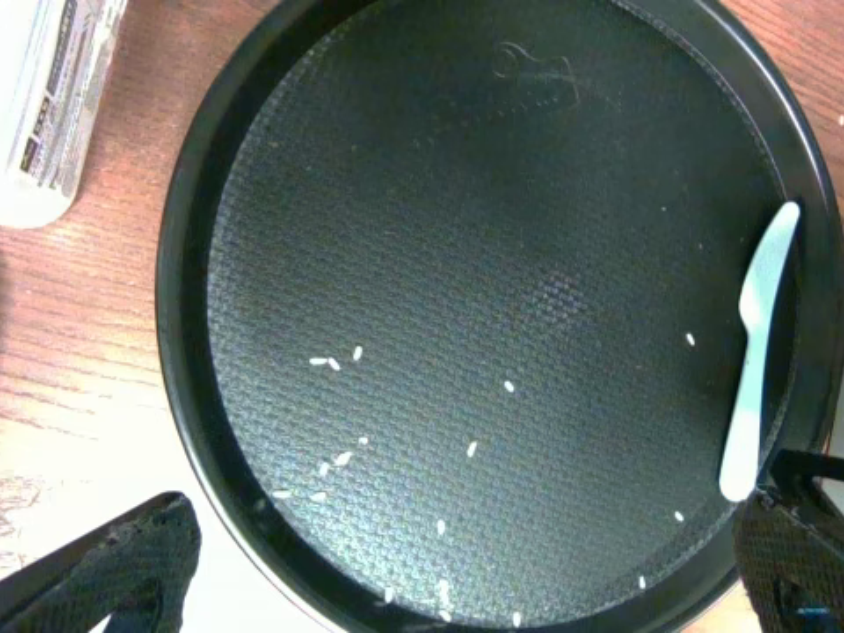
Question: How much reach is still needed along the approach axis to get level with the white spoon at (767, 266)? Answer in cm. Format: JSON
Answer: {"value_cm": 24.0}

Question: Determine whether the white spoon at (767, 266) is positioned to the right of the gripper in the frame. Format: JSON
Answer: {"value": true}

